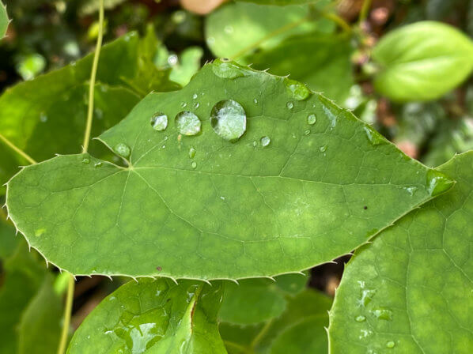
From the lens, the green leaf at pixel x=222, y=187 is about 12 cm away.
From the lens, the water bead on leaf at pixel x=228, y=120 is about 12 cm away.
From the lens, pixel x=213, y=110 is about 12 cm away.
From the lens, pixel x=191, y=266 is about 11 cm away.
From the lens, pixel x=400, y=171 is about 11 cm away.
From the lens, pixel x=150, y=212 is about 12 cm away.
